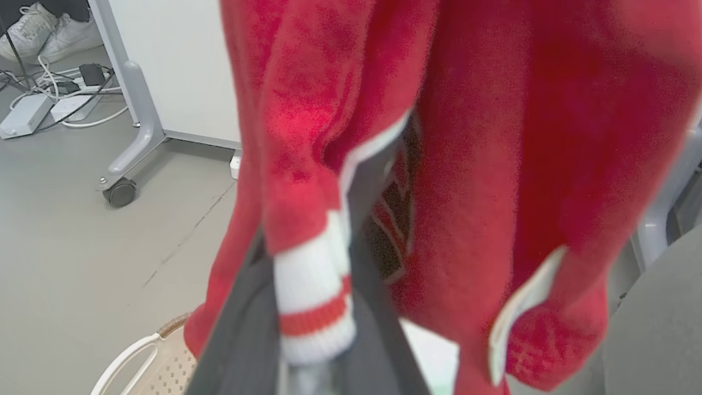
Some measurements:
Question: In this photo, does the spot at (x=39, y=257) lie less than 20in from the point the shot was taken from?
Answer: No.

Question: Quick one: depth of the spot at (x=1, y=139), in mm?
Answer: Estimated at 1038mm.

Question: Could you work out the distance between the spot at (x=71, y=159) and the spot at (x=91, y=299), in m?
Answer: Best guess: 0.469m.

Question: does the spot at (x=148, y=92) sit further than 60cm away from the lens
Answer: Yes.

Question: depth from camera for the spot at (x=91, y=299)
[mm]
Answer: Depth: 675mm.

